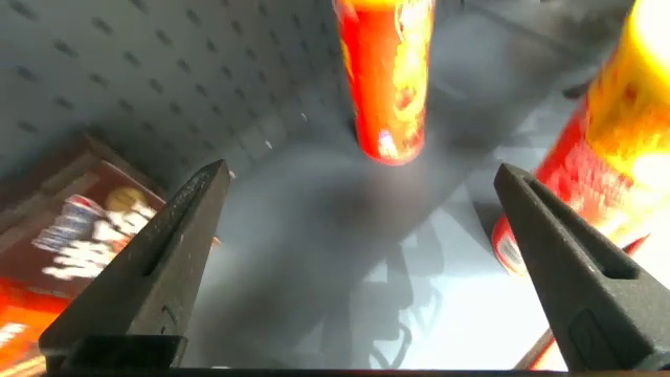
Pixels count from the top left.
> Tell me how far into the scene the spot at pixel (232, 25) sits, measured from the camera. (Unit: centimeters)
25.5
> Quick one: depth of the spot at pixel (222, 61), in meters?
0.268
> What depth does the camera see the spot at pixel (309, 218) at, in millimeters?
324
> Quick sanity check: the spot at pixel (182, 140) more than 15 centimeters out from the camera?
Yep
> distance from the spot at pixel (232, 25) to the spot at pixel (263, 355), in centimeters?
25.8
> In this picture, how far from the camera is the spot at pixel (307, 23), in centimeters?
29.8
